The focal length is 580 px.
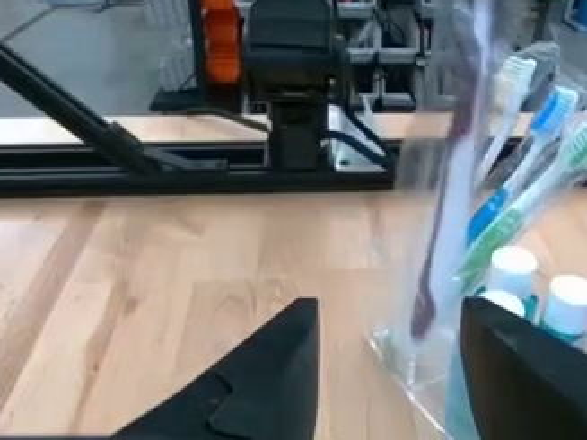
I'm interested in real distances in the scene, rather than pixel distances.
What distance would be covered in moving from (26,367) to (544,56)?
353mm

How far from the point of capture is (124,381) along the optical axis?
0.354 meters

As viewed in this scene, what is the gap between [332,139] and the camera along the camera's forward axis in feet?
1.765

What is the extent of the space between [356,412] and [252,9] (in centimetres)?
31.4

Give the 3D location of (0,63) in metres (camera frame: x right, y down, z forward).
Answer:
(-0.235, -0.126, 0.482)

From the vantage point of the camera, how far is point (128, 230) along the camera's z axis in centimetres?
49.3

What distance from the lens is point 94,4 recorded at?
409.4 cm

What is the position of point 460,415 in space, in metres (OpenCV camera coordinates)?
(0.088, 0.103, 0.299)

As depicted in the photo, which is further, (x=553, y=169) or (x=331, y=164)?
(x=331, y=164)

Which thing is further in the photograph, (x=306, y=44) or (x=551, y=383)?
(x=306, y=44)

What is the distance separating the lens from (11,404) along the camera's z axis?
13.47 inches

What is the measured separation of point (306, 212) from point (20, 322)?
0.236 metres

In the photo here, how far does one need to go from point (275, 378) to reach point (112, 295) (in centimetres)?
37.5

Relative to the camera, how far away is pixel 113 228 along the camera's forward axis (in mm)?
496

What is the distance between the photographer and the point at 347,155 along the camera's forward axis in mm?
550

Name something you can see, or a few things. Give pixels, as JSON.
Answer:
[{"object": "wrapped brush", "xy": [447, 164]}]

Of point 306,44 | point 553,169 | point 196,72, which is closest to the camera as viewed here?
point 553,169

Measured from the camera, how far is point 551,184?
0.944 feet
